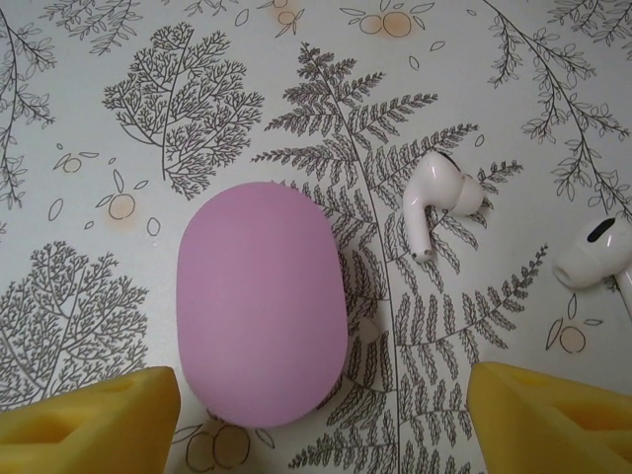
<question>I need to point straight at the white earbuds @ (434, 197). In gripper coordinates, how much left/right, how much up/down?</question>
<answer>Go 3.4 cm right and 3.3 cm up.</answer>
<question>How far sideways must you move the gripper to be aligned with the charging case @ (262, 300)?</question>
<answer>Close to 1.5 cm left.</answer>
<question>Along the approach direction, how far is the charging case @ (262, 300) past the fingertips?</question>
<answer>Still 0.8 cm.</answer>
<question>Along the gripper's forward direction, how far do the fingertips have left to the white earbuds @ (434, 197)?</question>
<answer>Something like 4.0 cm.</answer>
